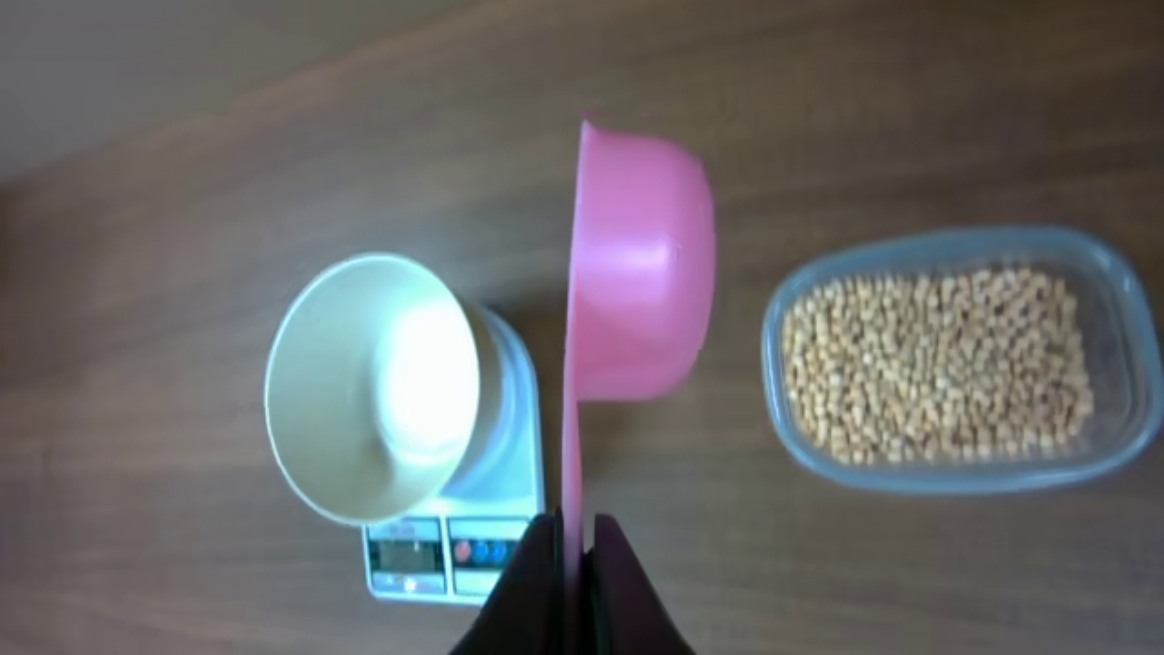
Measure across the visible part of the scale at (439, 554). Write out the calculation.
True size ≈ 19.8 cm
Opposite edges: (411, 600), (532, 364)
Size in pixels = sqrt((532 - 411)^2 + (600 - 364)^2) = 265 px
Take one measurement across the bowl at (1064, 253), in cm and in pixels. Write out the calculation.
True size ≈ 12.2 cm
Opposite edges: (951, 232), (973, 493)
Size in pixels = sqrt((973 - 951)^2 + (493 - 232)^2) = 262 px
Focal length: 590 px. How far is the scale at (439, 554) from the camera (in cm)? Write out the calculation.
Distance = focal length * true size / size in pixels = 590 * 19.8 / 265 = 44.1 cm
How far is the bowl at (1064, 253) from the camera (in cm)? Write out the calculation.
Distance = focal length * true size / size in pixels = 590 * 12.2 / 262 = 27.5 cm
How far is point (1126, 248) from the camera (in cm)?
31.5
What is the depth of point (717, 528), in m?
0.374
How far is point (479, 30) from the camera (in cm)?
50.2
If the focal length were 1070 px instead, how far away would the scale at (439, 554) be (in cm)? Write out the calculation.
Distance = focal length * true size / size in pixels = 1070 * 19.8 / 265 = 79.9 cm
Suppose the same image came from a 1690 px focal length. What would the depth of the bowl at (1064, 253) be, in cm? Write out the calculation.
Distance = focal length * true size / size in pixels = 1690 * 12.2 / 262 = 78.7 cm
